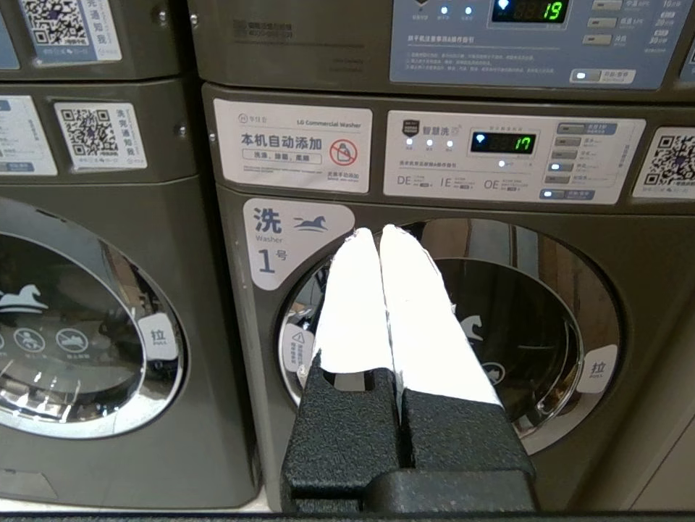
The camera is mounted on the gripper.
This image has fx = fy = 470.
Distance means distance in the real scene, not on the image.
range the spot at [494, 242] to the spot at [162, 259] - 47.2 cm.
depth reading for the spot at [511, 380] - 77.9 cm.
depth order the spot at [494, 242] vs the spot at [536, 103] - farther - The spot at [494, 242].
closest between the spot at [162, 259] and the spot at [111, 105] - The spot at [111, 105].
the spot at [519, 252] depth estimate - 62.4 cm.
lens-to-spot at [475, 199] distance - 57.1 cm.
